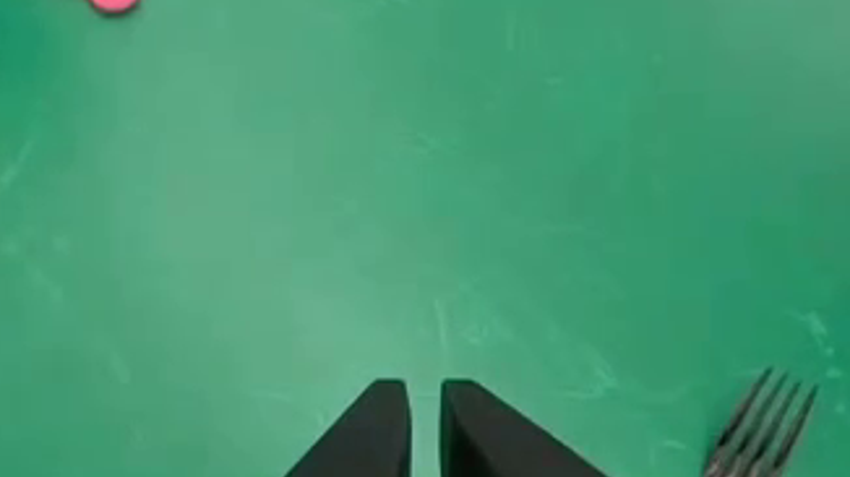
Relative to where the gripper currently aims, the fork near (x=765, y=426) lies 5 inches to the right and 4 inches down.
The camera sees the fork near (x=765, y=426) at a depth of 11 inches.
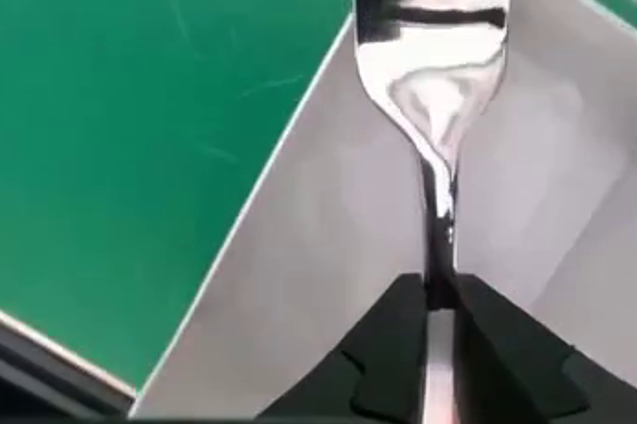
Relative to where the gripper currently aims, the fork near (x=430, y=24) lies 0 inches to the left and 2 inches up.
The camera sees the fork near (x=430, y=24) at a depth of 4 inches.
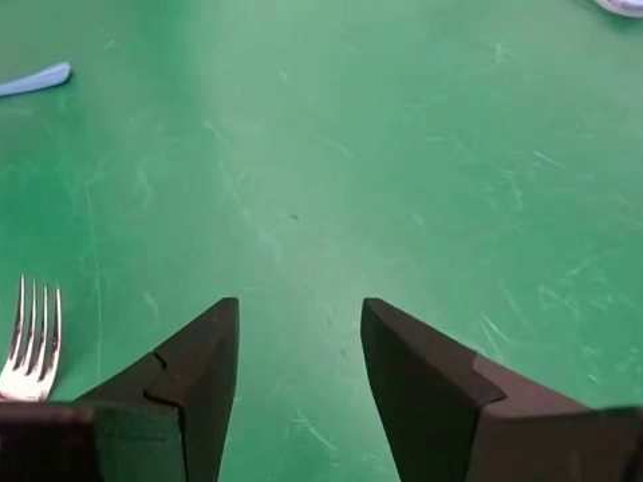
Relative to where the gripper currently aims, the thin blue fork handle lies 6 inches to the left and 2 inches up.
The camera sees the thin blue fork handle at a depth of 11 inches.
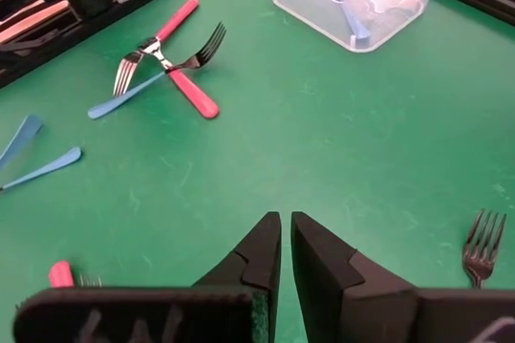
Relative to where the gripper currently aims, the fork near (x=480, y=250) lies 7 inches to the right and 4 inches down.
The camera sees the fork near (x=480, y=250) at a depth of 10 inches.
